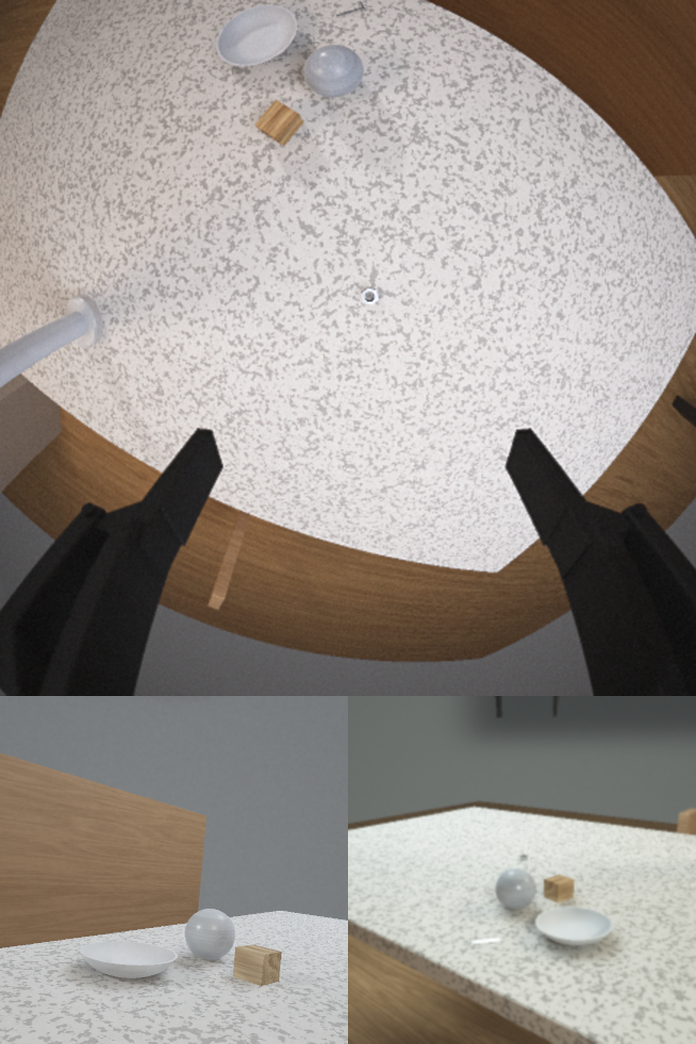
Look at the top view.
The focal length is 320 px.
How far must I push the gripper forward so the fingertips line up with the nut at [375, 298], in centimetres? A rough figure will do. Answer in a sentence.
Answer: To be level with the nut at [375, 298], the gripper must still advance 29 centimetres.
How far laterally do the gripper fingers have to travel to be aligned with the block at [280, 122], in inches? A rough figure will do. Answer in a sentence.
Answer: The sideways correction needed to align the end effector with the block at [280, 122] is 4 inches left.
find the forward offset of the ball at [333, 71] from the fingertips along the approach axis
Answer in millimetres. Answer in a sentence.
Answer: Moving straight along its axis, the tool tip reaches the level of the ball at [333, 71] after 240 millimetres.
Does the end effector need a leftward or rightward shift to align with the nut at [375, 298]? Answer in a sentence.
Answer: With the gripper as reference, the nut at [375, 298] sits to the right.
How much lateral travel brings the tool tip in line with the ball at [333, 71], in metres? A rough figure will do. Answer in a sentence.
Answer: I need to move sideways to line up with the ball at [333, 71], and the move is 0.03 metres left.
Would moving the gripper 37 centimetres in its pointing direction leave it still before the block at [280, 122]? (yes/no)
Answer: no
